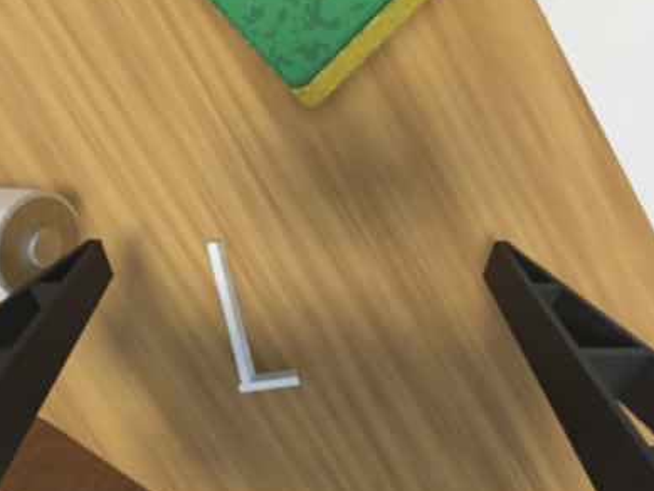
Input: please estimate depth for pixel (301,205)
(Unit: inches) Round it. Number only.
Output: 5
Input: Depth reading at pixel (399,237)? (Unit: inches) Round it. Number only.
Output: 5
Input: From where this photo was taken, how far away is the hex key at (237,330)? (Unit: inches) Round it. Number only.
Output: 5
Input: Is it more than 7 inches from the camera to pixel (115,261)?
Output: no
